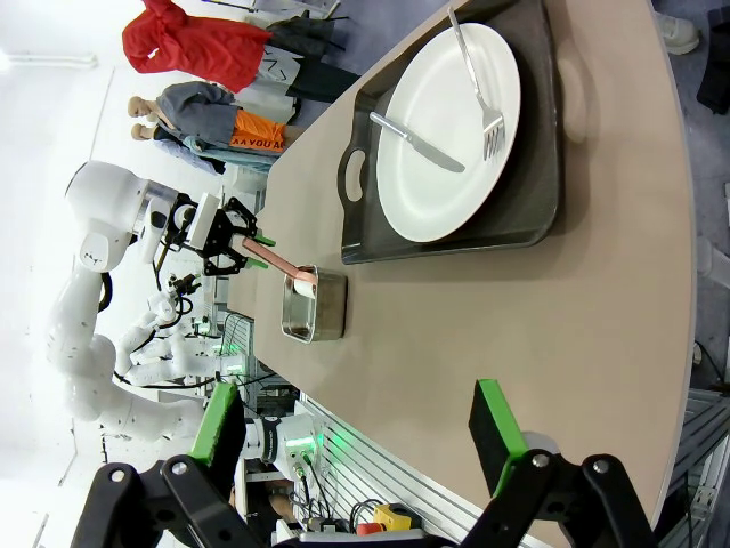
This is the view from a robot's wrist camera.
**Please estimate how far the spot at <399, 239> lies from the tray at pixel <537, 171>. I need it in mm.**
226

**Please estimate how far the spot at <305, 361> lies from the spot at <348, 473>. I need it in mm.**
327

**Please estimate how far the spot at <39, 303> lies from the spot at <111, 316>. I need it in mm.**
928

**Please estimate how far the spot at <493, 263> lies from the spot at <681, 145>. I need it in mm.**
209

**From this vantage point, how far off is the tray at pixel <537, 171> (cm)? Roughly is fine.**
33

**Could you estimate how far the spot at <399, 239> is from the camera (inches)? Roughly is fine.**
21

